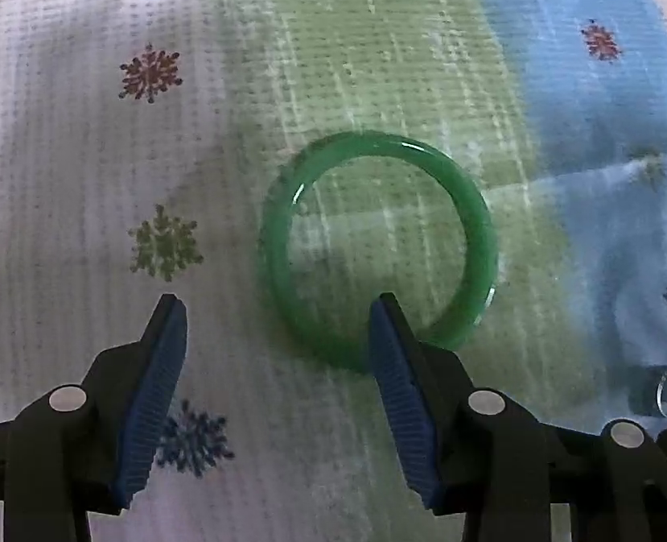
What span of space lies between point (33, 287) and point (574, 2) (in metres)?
0.246

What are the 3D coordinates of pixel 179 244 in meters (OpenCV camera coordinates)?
(-0.045, -0.007, 0.142)

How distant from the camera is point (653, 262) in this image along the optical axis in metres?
0.171

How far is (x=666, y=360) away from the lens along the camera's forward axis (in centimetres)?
16.6

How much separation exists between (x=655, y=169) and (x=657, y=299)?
0.055m

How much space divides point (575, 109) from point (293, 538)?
18.3 cm

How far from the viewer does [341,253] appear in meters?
0.150

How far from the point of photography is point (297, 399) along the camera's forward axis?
14.2cm

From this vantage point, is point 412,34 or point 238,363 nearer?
point 238,363

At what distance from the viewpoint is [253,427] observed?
0.453 feet

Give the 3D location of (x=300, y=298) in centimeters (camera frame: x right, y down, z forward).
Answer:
(-1.0, 0.8, 14.6)

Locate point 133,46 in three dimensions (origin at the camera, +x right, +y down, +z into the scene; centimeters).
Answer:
(-6.8, -7.6, 14.7)

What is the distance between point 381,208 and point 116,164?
85mm

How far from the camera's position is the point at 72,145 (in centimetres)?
13.9

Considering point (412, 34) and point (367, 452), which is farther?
point (412, 34)

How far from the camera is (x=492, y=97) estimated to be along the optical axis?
0.550 feet

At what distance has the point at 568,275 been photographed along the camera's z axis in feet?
0.536

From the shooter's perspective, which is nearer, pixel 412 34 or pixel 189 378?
pixel 189 378

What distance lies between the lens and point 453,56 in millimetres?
167

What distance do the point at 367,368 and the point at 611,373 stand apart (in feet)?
0.311

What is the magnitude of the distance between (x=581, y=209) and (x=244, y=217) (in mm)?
122
